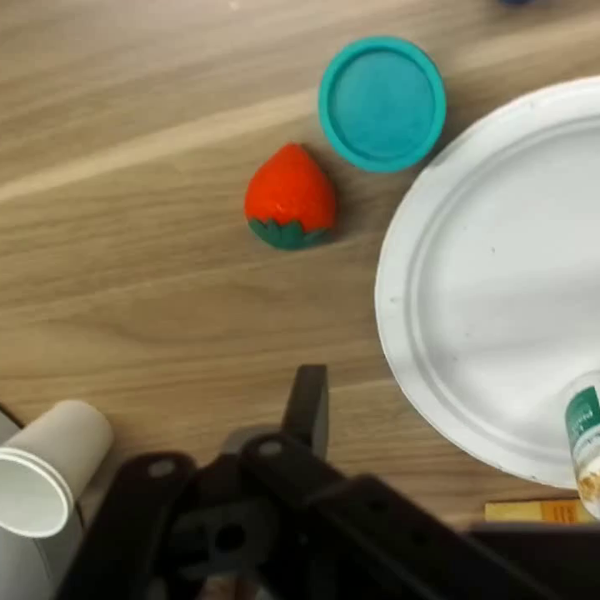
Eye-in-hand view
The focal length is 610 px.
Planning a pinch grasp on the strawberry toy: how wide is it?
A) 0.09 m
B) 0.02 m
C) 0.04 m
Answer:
C
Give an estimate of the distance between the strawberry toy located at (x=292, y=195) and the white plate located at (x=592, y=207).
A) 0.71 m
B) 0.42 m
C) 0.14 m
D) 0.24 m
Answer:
C
